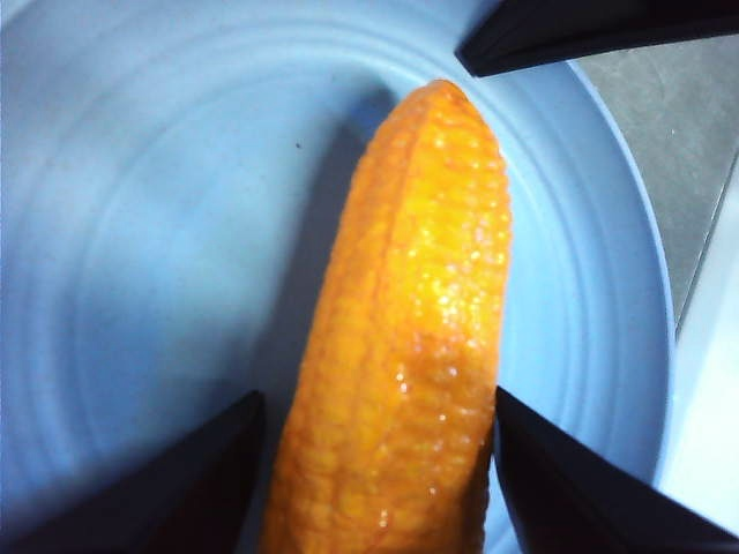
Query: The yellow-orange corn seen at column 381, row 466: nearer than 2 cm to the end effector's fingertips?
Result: No
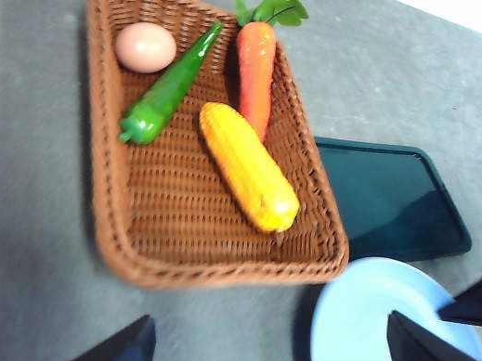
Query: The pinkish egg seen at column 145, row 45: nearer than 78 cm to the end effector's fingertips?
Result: Yes
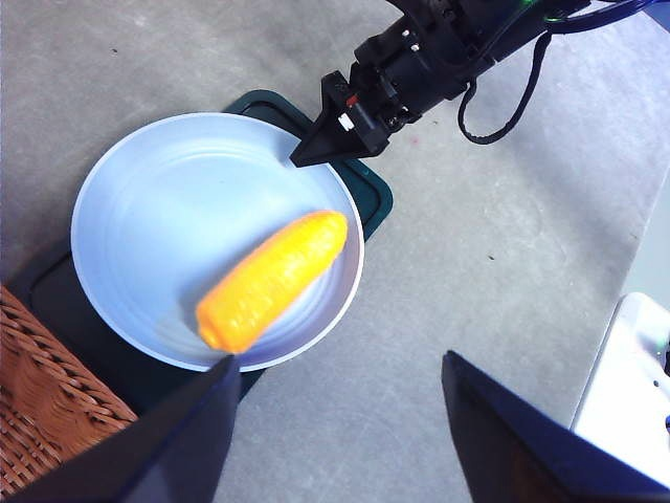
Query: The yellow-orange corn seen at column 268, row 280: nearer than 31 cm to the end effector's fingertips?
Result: Yes
